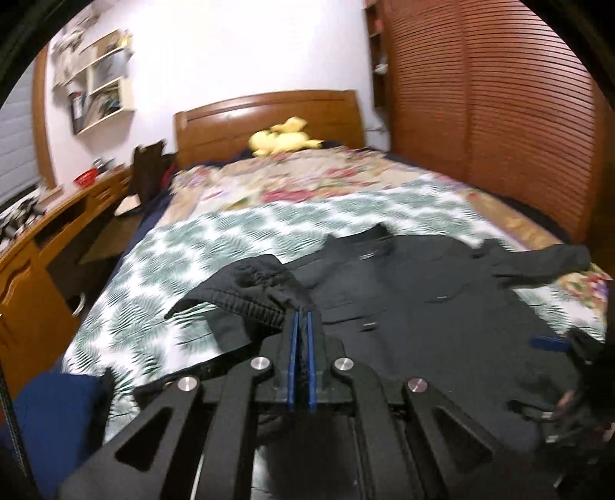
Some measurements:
What depth would a depth sensor at the camera report for point x=132, y=208?
Answer: 43 in.
For this image, is the camera closer to point x=487, y=240 or not, when compared with point x=384, y=71?
Answer: Yes.
Pick the nearer of point x=113, y=300 and point x=367, y=170.
Answer: Point x=113, y=300.
How far away from the viewer does point x=315, y=113 sit?
Answer: 61 in.
point x=158, y=183 further than 90 in from cam
Answer: No.
